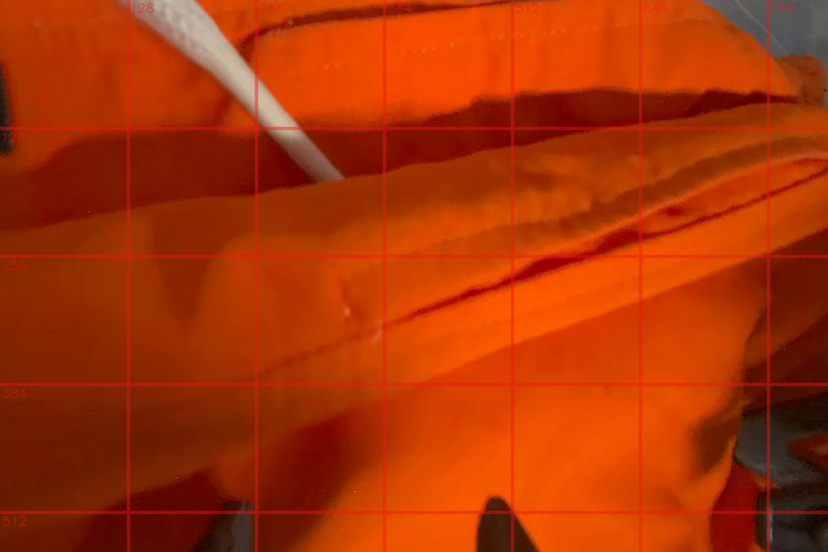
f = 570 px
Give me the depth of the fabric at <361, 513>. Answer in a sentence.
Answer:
I'd estimate 10.9 cm.
